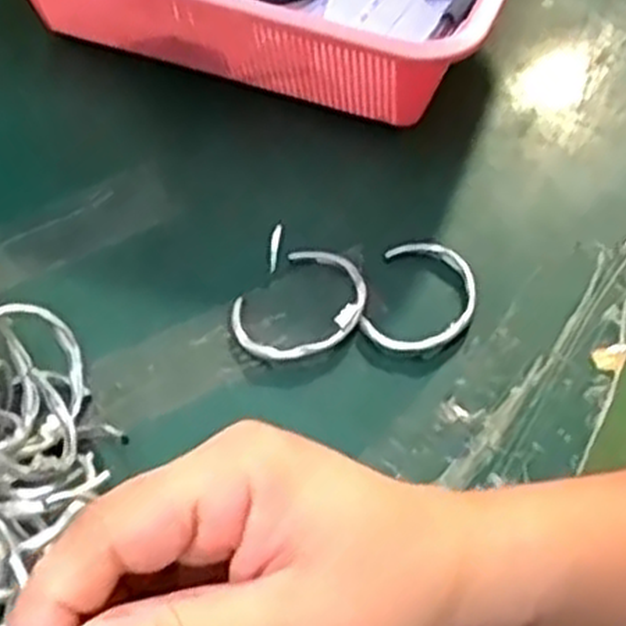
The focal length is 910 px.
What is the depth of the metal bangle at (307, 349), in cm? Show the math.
Opposite edges: (232, 306), (365, 306)
Actual span: about 6.4 cm
Span in the image = 365 - 232 = 133 px
Distance from the camera = focal length * actual span / span in the image = 910 * 6.4 / 133 = 43.8 cm
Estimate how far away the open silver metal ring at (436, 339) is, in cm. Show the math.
Opposite edges: (360, 318), (472, 318)
Actual span: about 5.5 cm
Span in the image = 472 - 360 = 112 px
Distance from the camera = focal length * actual span / span in the image = 910 * 5.5 / 112 = 44.7 cm
